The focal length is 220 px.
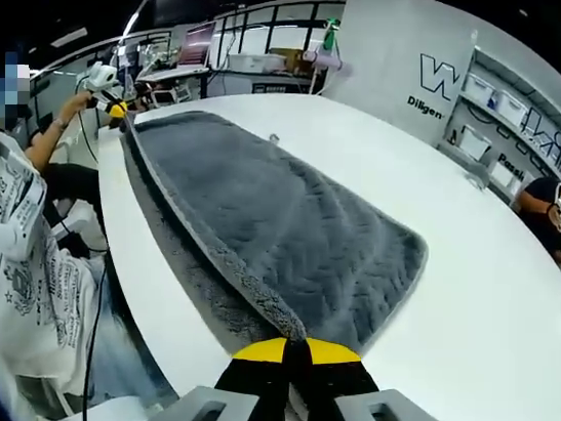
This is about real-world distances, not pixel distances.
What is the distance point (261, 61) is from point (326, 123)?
2070 millimetres

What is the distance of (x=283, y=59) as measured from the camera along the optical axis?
2308 millimetres

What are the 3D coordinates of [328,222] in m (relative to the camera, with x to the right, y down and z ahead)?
(0.058, 0.014, 0.255)

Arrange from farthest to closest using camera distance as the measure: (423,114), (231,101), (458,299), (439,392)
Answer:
(423,114) > (231,101) > (458,299) > (439,392)

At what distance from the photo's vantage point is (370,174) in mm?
408

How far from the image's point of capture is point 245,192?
0.28 m

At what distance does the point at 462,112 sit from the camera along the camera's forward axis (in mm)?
1589

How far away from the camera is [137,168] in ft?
1.03

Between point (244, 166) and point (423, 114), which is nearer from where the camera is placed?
point (244, 166)

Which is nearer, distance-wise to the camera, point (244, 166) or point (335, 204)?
point (335, 204)

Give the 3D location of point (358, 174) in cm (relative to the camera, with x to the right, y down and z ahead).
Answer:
(14.9, -7.2, 39.5)

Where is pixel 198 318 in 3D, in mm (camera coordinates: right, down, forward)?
(-70, 87, 154)

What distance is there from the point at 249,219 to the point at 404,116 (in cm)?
271.1

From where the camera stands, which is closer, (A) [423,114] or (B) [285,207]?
(B) [285,207]

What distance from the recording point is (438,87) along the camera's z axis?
1.69 m

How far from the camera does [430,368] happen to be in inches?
4.99

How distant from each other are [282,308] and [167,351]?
104 millimetres

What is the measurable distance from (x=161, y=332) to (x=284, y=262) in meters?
0.13

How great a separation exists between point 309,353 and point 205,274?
13.4 centimetres

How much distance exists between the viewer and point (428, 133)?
201.8 centimetres

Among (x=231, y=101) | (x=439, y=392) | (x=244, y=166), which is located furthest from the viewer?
(x=231, y=101)

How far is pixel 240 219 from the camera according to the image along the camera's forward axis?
0.24m

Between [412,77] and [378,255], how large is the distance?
273.6 cm
